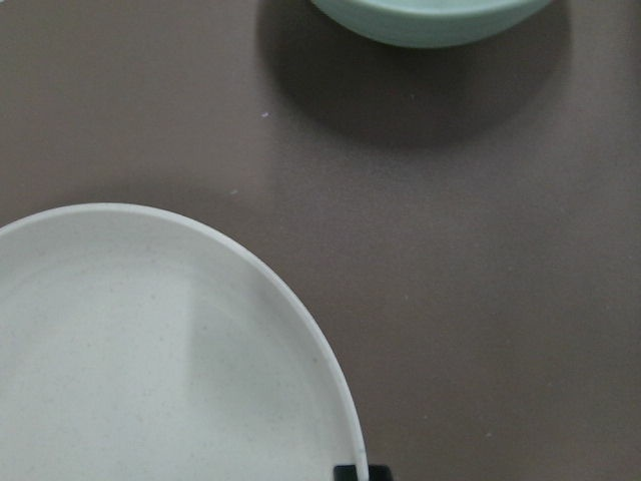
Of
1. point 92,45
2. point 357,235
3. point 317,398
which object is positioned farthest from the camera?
point 92,45

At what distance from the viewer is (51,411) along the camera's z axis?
18.9 cm

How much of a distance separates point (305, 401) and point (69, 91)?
175mm

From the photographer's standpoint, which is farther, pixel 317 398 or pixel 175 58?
pixel 175 58

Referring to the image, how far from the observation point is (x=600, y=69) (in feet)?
0.634

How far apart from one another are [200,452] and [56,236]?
10.1 centimetres

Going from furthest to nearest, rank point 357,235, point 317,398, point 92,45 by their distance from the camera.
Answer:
point 92,45 → point 357,235 → point 317,398

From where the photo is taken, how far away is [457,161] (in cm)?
19.4

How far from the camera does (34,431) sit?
0.188 metres

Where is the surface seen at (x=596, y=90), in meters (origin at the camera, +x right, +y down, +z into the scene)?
(0.114, -0.062, 0.192)

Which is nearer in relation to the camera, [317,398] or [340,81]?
[317,398]

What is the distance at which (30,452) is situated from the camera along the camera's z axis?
18.7 centimetres

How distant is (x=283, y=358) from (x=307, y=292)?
0.029 meters

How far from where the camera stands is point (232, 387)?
0.184 metres

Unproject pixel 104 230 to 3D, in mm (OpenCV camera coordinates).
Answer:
(-84, -3, 180)

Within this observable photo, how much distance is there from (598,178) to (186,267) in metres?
0.169

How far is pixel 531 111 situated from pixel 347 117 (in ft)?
0.252

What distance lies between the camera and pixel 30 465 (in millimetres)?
186

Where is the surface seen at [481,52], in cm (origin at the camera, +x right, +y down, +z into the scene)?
(6.9, -8.0, 19.9)

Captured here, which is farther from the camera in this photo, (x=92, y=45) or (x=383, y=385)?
(x=92, y=45)

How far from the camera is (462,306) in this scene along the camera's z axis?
186mm

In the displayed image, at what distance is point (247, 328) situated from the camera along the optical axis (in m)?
0.182

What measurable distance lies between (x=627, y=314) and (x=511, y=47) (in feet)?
0.390
